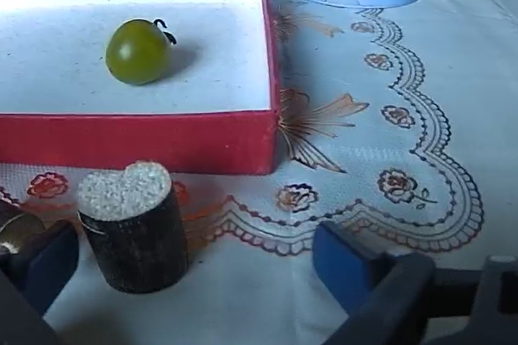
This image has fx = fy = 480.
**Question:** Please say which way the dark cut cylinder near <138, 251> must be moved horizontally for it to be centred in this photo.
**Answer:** right

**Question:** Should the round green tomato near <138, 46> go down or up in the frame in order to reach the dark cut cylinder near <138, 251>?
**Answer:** down

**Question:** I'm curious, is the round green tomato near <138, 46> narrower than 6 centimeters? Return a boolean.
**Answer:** true

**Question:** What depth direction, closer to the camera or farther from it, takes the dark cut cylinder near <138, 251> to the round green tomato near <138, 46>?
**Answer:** farther

